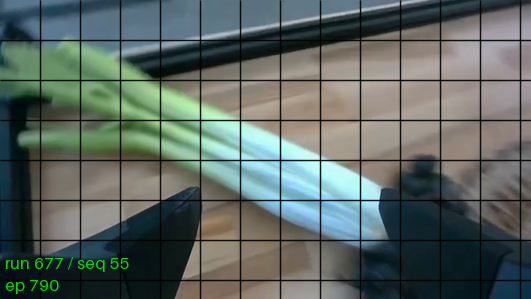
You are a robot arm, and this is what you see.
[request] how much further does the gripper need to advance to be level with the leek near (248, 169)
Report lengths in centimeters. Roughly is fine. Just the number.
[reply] 10
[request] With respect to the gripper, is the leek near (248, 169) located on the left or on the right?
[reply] left
